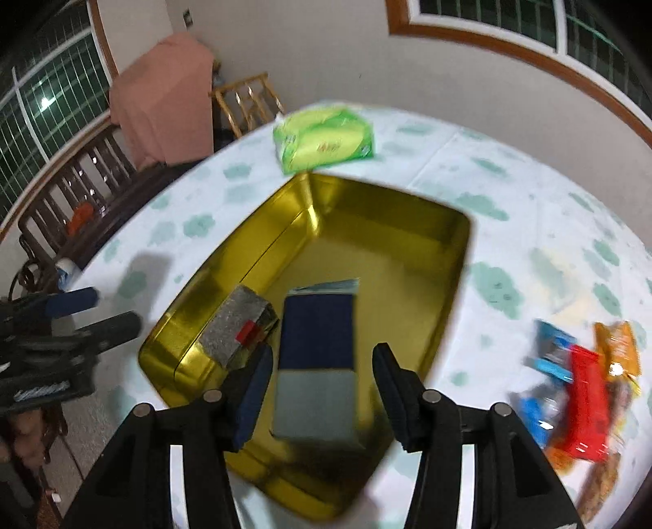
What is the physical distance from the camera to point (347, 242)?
0.237m

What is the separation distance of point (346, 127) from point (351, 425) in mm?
334

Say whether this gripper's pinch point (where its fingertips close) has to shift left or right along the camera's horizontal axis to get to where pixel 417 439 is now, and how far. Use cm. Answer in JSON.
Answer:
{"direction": "right", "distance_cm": 2.8}

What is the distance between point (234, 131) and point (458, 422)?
62.92 inches

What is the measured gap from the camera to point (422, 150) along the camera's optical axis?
330mm

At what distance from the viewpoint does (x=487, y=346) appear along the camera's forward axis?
160mm

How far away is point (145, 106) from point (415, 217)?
1974 mm

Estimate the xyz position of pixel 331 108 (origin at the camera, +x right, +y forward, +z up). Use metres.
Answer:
(0.015, 0.300, 0.250)

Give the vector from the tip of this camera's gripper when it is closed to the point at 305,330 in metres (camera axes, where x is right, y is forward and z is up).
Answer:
(-0.012, 0.043, 0.003)

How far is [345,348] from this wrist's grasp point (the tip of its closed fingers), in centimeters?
3.7

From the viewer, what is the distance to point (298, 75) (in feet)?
3.693

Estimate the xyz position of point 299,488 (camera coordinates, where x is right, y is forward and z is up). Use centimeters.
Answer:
(-1.5, 12.4, -13.7)

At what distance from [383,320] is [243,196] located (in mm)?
247

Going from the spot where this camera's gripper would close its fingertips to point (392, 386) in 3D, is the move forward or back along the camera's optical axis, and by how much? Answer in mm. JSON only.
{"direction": "back", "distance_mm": 47}

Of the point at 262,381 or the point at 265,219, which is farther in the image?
the point at 265,219

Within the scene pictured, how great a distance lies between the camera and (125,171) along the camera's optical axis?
177.0cm

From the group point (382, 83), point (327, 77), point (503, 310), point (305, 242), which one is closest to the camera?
point (503, 310)

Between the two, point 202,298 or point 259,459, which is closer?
point 259,459

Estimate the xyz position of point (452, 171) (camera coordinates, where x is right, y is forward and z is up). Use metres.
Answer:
(0.182, 0.291, 0.154)

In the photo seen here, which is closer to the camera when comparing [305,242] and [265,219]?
[265,219]

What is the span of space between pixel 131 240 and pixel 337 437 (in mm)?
405

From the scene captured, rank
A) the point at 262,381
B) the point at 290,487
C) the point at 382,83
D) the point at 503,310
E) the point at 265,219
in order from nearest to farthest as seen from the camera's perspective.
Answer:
1. the point at 262,381
2. the point at 290,487
3. the point at 503,310
4. the point at 265,219
5. the point at 382,83

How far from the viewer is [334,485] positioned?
123 millimetres

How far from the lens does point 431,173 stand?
29.0 centimetres

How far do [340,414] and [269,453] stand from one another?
0.061 meters

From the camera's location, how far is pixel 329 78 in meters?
1.043

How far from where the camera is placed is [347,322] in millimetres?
174
